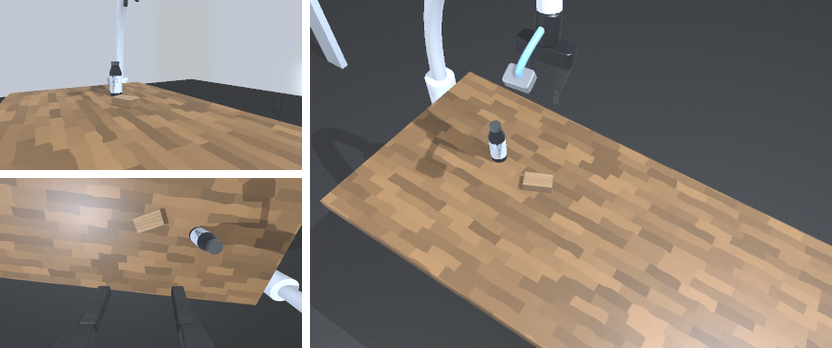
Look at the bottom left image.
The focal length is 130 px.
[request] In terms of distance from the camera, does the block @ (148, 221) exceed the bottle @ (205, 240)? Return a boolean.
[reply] true
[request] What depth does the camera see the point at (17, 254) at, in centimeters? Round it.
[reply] Estimated at 42 cm.
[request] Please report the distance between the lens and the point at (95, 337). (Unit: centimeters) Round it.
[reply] It's 164 cm away.
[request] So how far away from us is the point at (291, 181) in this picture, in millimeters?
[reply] Somewhere near 333 mm.
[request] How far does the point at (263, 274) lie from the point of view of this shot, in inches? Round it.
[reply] About 17 in.
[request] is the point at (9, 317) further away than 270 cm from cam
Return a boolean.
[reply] false
